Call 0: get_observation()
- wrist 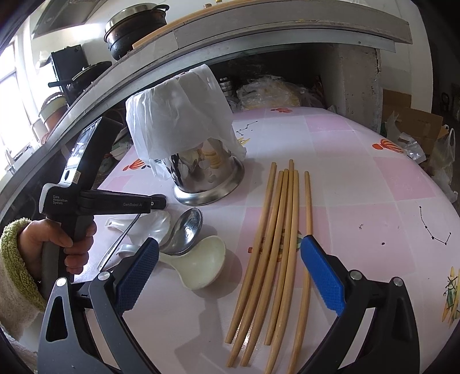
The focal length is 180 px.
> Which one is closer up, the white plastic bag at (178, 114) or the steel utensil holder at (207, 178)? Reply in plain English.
Pretty sure it's the white plastic bag.
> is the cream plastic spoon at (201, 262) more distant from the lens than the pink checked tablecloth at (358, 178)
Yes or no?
No.
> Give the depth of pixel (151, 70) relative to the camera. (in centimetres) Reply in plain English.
37.8 cm or so.
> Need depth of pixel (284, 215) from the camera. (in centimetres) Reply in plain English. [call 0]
Its depth is about 18.8 cm.
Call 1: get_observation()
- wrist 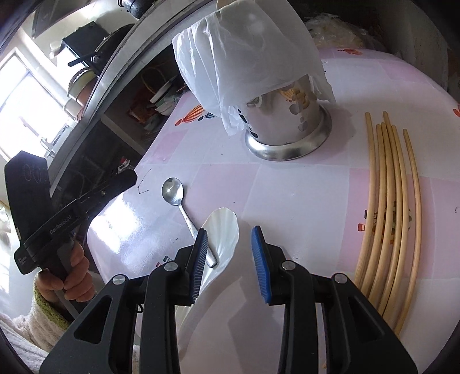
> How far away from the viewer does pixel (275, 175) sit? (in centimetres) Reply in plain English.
18.6 cm.
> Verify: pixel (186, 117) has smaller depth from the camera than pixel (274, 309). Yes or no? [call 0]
No.
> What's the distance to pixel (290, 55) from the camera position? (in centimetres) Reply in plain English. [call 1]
I'd say 9.8 cm.
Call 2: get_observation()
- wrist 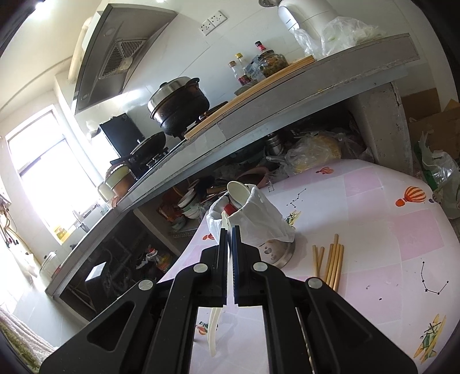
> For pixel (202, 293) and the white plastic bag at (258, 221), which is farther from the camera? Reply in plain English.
the white plastic bag at (258, 221)
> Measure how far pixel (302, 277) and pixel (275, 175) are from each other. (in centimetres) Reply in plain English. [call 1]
~13.2 cm
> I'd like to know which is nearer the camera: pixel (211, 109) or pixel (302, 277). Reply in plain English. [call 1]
Going with pixel (302, 277).
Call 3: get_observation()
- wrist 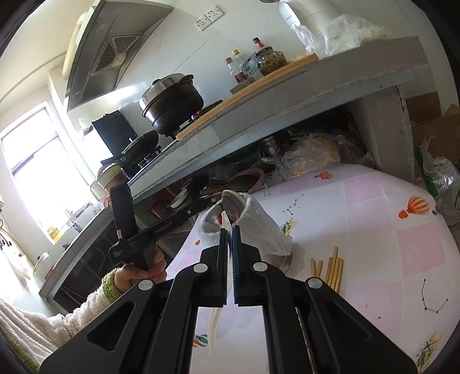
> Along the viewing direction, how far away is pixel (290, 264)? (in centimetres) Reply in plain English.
31.7 cm from the camera.
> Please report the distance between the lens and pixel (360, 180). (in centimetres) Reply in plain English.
Looks like 35.7 cm.
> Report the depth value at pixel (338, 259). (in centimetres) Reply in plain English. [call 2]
Pixel (338, 259) sits about 25.1 cm away.
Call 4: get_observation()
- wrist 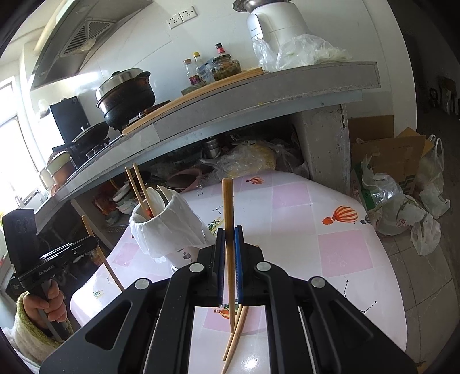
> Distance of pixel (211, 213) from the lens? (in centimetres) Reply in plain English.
About 50.5 cm.
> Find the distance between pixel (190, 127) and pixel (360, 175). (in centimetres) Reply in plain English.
Estimated: 65.4 cm.
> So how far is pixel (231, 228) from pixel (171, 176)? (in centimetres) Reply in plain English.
Best guess: 88.2 cm.
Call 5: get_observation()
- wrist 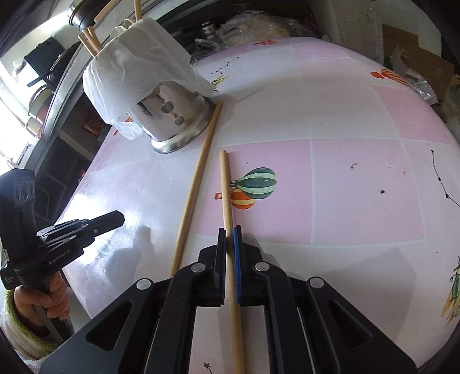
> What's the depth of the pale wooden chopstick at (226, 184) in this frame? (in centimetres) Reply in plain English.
15.9 cm from the camera.
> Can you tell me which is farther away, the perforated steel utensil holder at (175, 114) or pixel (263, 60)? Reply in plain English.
That would be pixel (263, 60).
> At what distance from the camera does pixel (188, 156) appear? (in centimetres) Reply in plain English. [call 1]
Roughly 29.7 cm from the viewpoint.
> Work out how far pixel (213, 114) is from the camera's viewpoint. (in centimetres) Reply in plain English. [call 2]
I'd estimate 46.2 cm.
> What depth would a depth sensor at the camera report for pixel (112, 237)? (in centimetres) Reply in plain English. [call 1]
Roughly 27.5 cm from the viewpoint.
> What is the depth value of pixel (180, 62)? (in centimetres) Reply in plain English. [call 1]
12.3 cm.
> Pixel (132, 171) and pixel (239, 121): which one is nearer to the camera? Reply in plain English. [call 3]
Pixel (239, 121), it seems.
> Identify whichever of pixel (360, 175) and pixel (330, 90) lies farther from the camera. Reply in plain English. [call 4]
Farther: pixel (360, 175)
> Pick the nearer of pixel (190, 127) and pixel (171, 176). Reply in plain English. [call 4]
Pixel (190, 127), I think.
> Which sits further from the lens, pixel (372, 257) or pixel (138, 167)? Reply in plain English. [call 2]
I'd go with pixel (138, 167).
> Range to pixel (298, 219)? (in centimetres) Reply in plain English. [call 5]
12.1 cm.
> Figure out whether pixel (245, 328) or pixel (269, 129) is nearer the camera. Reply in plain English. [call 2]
Pixel (245, 328), I think.
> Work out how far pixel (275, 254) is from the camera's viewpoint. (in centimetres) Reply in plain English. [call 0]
The camera is 15.4 cm from pixel (275, 254).
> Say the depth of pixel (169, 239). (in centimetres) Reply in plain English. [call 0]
20.0 cm or so.
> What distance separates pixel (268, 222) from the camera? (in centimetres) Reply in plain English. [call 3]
It's about 28.3 cm away.
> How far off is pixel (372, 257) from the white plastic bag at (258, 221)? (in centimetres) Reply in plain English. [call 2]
Close to 21.8 cm.
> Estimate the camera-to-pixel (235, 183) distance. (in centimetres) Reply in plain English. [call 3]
About 82.5 cm from the camera.
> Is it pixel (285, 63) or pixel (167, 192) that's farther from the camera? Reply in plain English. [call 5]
Pixel (285, 63), by depth.
